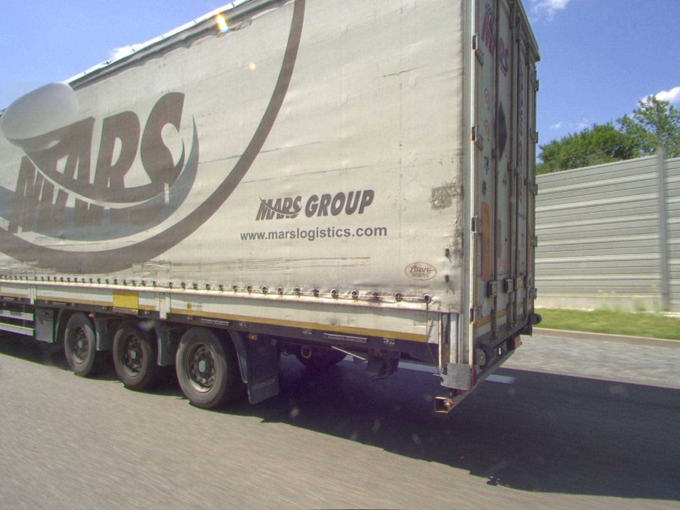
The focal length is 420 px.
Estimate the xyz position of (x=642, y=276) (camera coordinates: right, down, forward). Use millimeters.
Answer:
(7980, 530, 10663)

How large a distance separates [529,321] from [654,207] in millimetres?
10227

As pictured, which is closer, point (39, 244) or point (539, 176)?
point (539, 176)

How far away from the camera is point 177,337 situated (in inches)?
190

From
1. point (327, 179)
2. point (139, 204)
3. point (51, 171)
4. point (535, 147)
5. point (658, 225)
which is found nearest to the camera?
point (535, 147)

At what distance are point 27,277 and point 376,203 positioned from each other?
6241mm

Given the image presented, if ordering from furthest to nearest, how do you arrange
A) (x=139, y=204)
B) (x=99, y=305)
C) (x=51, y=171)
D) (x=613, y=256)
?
(x=613, y=256), (x=51, y=171), (x=99, y=305), (x=139, y=204)

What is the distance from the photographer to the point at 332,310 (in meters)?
3.47

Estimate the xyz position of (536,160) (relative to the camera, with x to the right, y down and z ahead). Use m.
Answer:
(1.47, -0.68, 3.09)

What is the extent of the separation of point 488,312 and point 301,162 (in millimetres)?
1980

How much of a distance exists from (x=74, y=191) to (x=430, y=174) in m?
5.26

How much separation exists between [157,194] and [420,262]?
10.7ft

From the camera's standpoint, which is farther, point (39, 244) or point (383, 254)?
point (39, 244)

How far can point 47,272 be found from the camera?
20.8ft

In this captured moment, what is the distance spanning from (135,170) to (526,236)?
14.6 feet

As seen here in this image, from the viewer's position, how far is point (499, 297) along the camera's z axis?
2694 mm

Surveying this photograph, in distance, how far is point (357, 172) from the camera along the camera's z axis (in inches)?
132

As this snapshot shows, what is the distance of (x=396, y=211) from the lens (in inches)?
124

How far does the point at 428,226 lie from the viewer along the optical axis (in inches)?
116

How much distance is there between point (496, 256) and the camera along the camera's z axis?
2710mm

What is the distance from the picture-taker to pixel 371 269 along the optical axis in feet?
10.7

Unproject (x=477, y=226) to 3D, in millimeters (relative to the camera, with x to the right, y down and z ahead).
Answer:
(936, -186, 2807)
